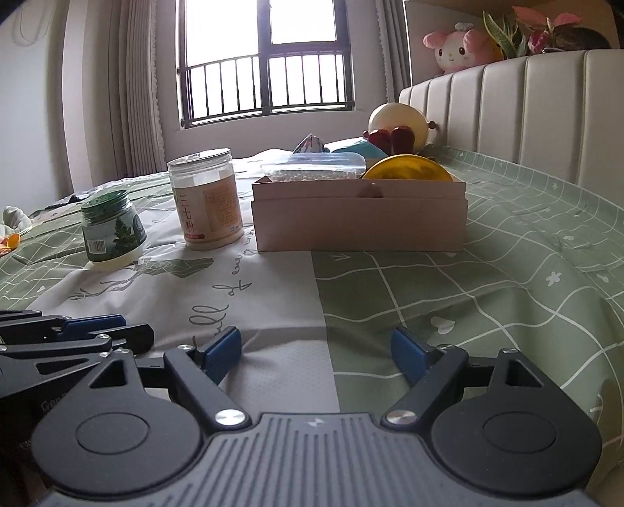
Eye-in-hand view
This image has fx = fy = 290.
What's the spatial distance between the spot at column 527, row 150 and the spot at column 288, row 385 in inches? Roughly 25.9in in a straight line.
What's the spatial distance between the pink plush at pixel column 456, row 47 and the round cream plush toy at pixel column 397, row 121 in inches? Roughly 24.2in in a straight line.
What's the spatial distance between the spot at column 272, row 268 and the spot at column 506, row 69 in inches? Roughly 28.7in in a straight line.
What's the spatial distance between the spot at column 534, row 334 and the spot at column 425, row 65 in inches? Roughly 58.7in in a straight line.
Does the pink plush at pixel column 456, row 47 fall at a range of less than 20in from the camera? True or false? False
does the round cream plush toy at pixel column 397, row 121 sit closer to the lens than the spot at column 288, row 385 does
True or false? False
